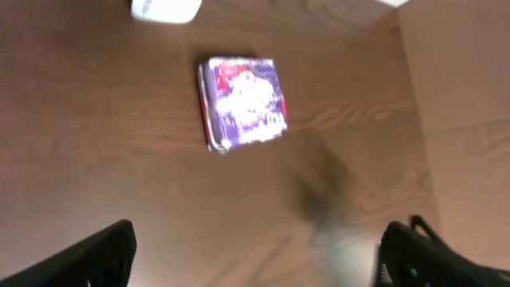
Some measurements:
Quick check: fingertips to the purple packet, along the approach axis, how far? Answer in inches.
Answer:
10.8 inches.
Is the gripper currently to the right of the purple packet, so that it must move left? Return a boolean.
Answer:
True
